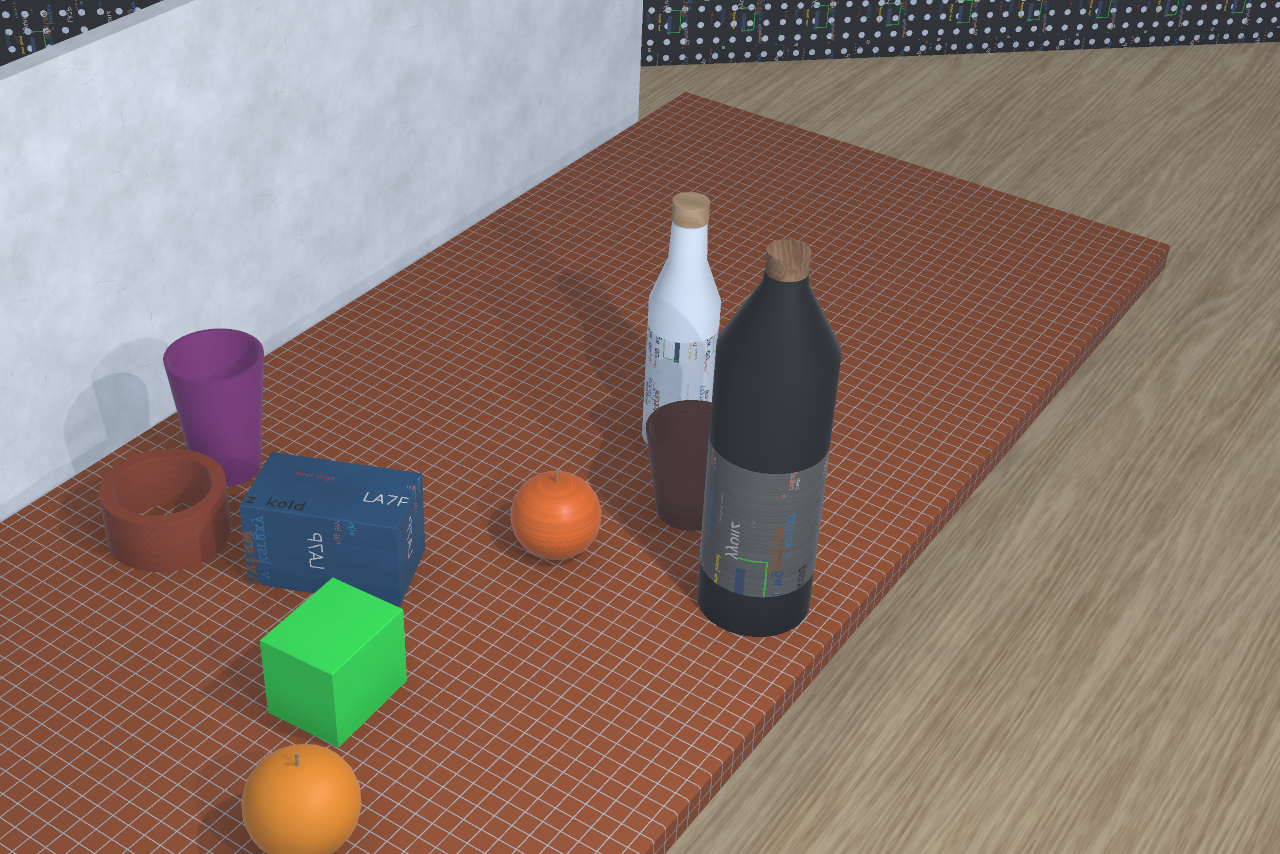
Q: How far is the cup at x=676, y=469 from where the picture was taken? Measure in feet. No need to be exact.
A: About 5 ft.
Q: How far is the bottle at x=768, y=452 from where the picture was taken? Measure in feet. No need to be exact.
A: About 4 ft.
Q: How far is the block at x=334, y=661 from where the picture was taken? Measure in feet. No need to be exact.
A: About 4 ft.
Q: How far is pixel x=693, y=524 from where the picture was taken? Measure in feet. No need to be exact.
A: About 5 ft.
